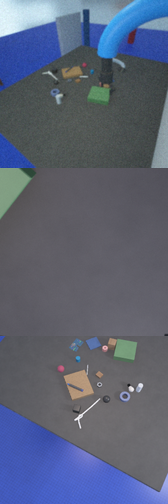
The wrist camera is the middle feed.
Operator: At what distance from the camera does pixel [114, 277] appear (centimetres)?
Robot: 28.2 centimetres.
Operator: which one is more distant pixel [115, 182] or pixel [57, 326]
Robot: Pixel [57, 326].
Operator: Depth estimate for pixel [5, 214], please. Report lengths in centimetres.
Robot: 24.9 centimetres.
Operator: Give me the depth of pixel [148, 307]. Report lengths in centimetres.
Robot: 30.0 centimetres.
